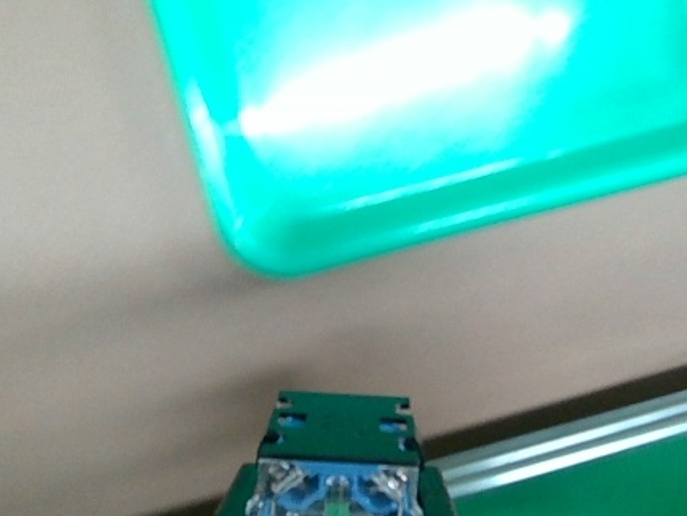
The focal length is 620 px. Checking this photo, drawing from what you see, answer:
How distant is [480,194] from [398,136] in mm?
44

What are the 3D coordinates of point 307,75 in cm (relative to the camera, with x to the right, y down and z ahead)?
(-1.5, -7.9, 27.1)

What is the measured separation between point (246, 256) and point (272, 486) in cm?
14.1

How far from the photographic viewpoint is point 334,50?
0.885 ft

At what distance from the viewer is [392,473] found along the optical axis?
0.126m

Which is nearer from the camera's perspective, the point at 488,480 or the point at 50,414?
the point at 488,480

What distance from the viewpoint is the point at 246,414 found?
0.293 metres

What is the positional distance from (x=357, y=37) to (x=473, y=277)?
11.8 centimetres

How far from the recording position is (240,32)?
0.269 m

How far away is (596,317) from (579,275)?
0.022 meters

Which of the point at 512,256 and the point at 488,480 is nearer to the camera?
the point at 488,480

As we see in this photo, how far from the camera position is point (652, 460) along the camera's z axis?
0.226 metres

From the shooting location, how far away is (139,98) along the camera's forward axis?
0.899 ft

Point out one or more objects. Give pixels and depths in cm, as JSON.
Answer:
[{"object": "green tray", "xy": [480, 71], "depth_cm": 27.0}]

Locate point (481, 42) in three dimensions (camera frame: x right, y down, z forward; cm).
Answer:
(6.0, -9.4, 26.8)

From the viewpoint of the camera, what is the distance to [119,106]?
27.4 cm

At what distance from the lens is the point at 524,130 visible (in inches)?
10.73
